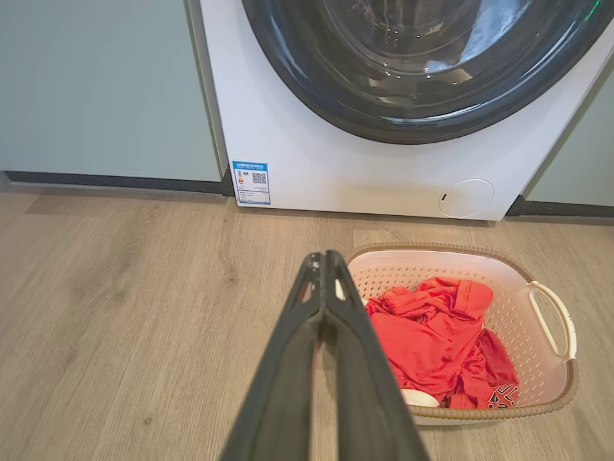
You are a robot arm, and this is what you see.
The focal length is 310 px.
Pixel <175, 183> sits 0.699 meters from the camera.
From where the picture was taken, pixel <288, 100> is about 0.507 meters away.
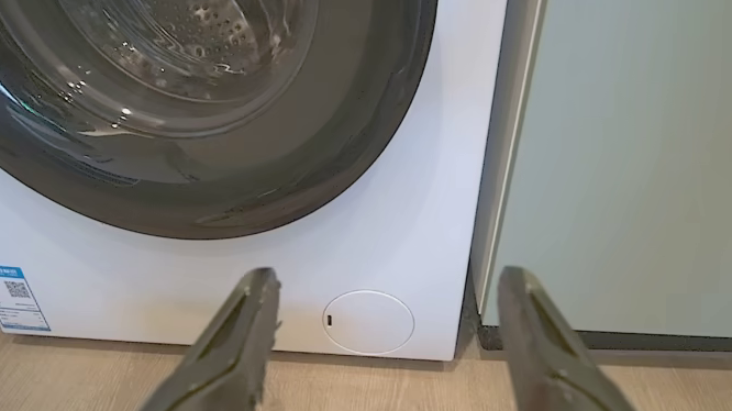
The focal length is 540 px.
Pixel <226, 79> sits 0.520 meters from the camera.
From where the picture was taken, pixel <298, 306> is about 0.662 meters away.
